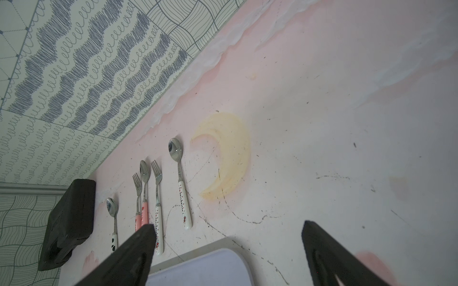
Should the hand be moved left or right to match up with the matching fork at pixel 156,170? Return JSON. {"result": "left"}
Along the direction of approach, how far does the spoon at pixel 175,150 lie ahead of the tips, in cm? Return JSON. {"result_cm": 23.6}
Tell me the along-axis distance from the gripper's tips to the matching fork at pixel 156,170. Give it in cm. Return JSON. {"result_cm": 25.3}
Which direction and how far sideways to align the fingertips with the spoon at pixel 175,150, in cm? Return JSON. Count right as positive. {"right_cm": -11.2}
